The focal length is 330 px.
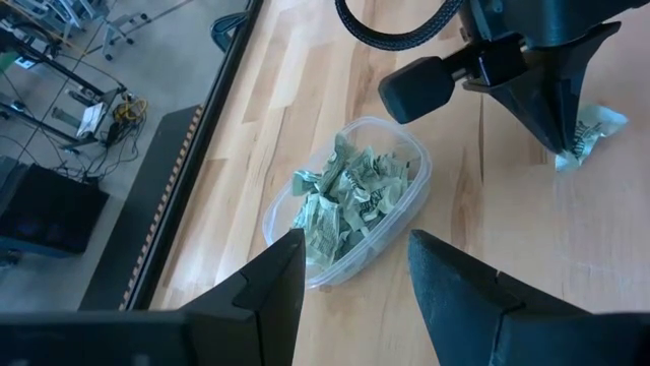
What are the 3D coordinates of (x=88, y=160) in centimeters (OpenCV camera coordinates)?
(-191.8, -20.8, 261.4)

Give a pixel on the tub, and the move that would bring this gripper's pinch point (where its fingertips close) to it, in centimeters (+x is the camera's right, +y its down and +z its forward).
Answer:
(350,262), offset (0.6, 3.6, 12.6)

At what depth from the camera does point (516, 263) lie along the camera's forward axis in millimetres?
222

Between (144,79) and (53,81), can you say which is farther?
(53,81)

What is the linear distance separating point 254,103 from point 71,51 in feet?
13.228

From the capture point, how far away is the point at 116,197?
220.7 centimetres

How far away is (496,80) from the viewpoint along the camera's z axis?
0.198 metres

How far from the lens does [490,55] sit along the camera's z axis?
0.633ft

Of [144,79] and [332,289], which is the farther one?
[144,79]

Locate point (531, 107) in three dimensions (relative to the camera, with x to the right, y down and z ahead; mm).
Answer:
(130, -50, 208)

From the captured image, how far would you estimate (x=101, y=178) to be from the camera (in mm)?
2422

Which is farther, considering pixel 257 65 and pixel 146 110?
pixel 146 110

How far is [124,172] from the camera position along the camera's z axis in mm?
2302

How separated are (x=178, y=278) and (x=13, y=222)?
2.203 m

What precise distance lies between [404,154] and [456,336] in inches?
9.47

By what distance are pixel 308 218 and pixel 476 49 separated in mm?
167

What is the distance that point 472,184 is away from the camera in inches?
10.23

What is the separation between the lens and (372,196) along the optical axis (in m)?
0.263
